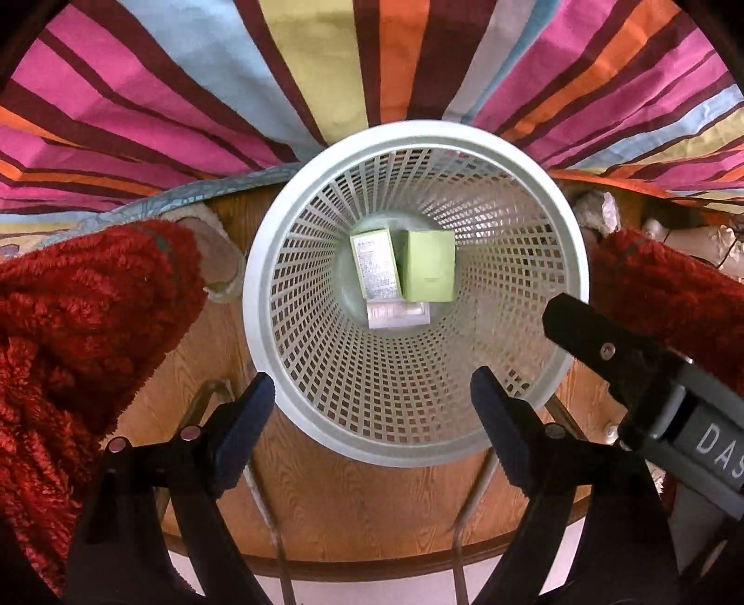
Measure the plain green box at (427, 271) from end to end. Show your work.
True size ≈ 8.3 cm
Edge pixels: (427, 231), (427, 302)
Apparent size = 302 − 231 = 71 px
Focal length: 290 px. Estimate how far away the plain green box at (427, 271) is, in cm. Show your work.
Depth = focal length × true size ÷ apparent size = 290 × 8.3 ÷ 71 = 33.9 cm
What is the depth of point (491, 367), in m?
0.263
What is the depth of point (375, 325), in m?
0.390
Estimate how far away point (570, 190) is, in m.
0.374
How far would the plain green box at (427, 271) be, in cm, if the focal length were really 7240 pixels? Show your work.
Depth = focal length × true size ÷ apparent size = 7240 × 8.3 ÷ 71 = 846.4 cm
